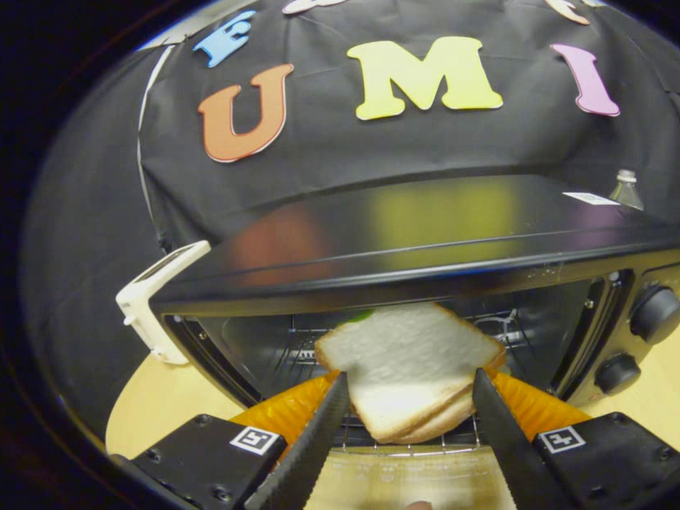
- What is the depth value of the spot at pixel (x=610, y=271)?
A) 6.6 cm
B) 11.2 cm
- A
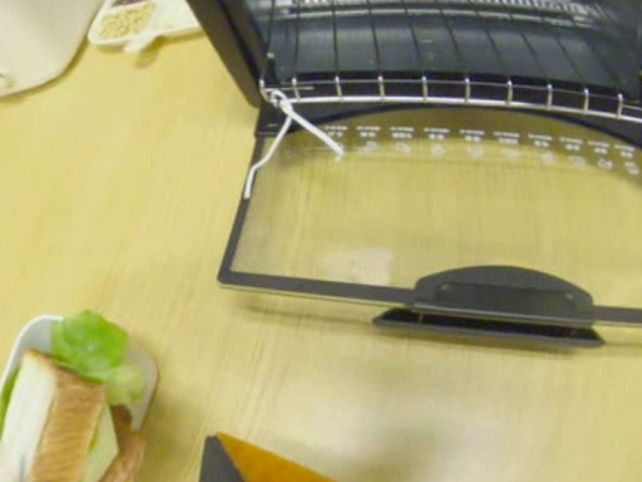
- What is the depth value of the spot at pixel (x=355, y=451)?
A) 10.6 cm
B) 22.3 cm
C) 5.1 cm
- B
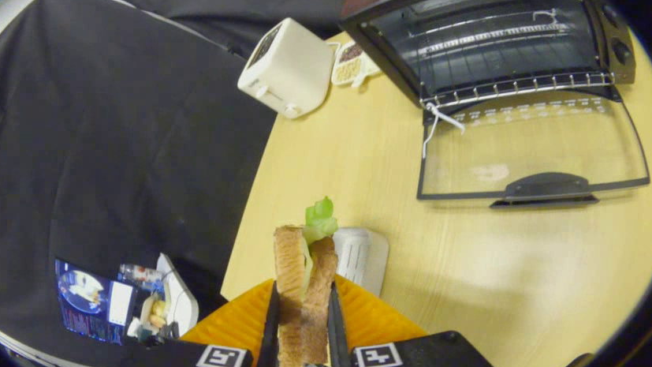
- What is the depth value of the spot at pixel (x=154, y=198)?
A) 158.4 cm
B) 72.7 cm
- B
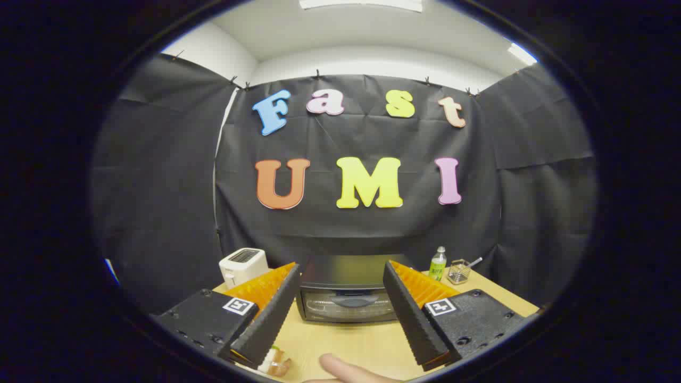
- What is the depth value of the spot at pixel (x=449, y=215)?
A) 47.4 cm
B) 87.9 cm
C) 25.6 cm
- B
